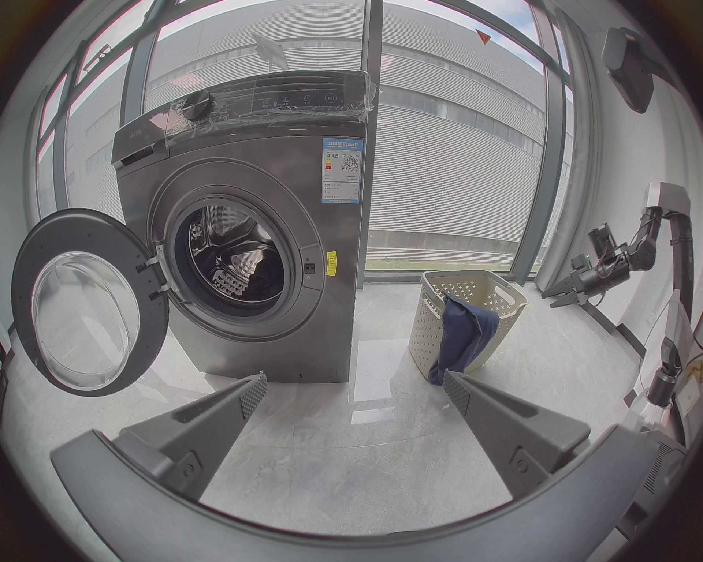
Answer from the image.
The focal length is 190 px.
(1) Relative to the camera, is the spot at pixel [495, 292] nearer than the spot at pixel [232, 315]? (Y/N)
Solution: N
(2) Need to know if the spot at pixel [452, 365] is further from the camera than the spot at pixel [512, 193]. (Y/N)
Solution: N
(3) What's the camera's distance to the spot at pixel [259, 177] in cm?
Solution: 28.9cm, roughly.
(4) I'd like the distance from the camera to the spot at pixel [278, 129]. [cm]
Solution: Approximately 24.6cm.
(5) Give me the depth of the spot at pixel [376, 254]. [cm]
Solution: The camera is 125.1cm from the spot at pixel [376, 254].
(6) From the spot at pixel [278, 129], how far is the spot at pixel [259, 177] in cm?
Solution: About 8.8cm, straight-line.
